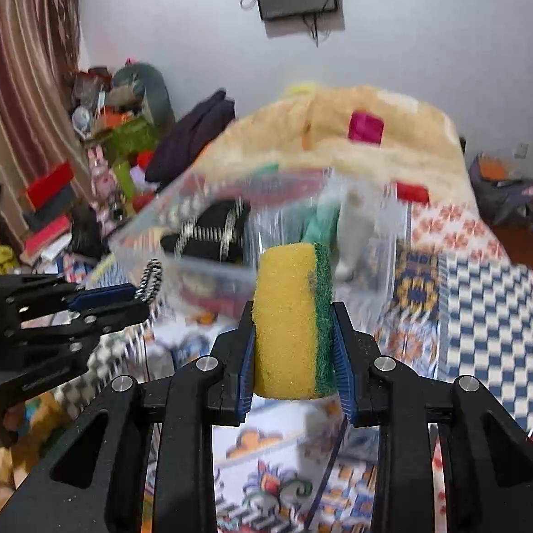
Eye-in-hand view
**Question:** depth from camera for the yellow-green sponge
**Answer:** 10 cm.

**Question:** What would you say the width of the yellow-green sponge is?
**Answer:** 3 cm.

